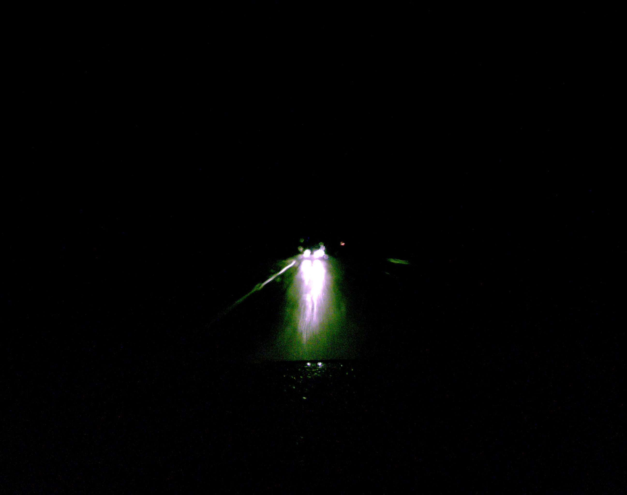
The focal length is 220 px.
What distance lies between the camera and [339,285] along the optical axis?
945 centimetres

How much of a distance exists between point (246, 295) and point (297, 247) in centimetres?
7095

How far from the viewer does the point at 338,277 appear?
38.4 ft

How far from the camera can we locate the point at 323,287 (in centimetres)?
911

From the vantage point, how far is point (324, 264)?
68.9 ft

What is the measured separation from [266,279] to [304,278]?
2.50 meters

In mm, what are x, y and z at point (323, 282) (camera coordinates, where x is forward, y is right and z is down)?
(10553, 412, 1549)

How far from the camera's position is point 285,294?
8.15 metres

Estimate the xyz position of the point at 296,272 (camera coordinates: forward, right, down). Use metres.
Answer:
(15.40, -1.29, 1.54)

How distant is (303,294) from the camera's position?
8001mm

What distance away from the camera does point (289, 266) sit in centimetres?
1898

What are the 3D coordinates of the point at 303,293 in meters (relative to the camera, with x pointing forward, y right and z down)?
(8.15, -0.41, 1.60)

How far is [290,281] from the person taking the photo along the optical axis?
1141 centimetres

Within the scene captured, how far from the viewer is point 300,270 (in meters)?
16.6
